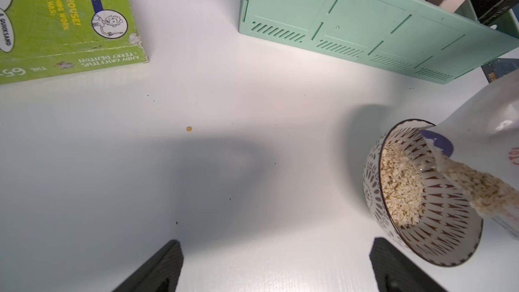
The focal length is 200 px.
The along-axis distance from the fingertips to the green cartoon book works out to 3.8 inches.
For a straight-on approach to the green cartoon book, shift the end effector 5.9 inches to the left and 3.4 inches up.
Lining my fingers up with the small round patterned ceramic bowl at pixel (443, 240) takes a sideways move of 5.7 inches to the right.
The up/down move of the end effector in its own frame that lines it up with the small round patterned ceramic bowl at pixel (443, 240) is 2.8 inches down.
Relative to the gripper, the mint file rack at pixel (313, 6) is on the right.
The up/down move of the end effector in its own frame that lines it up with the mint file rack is 3.9 inches up.
